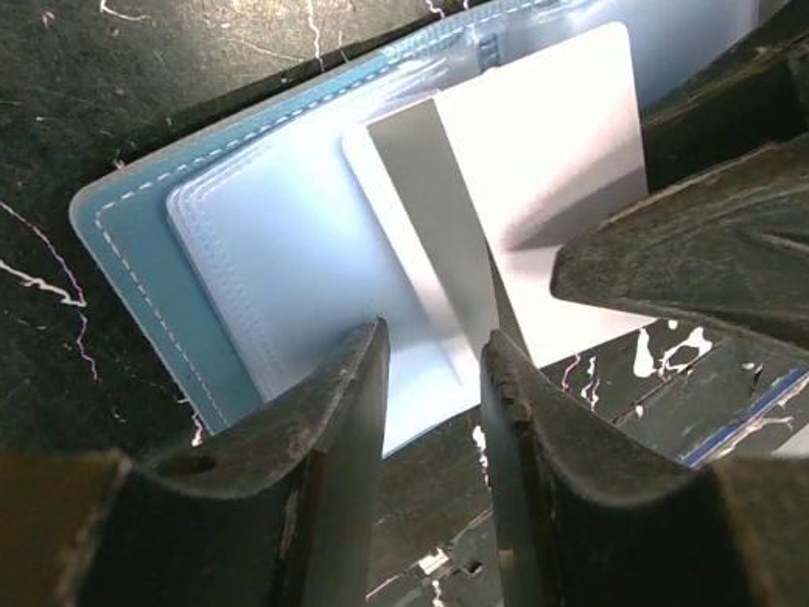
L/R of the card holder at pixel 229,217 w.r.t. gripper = left
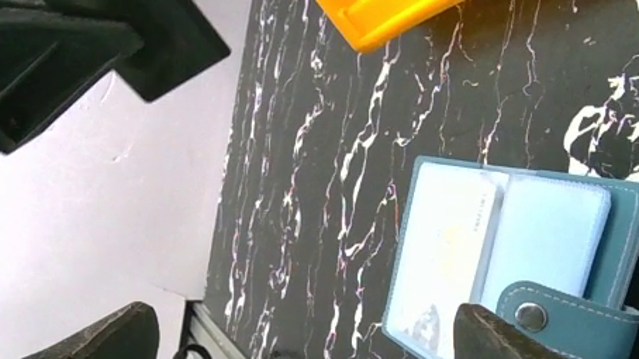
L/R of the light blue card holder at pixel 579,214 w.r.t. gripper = right
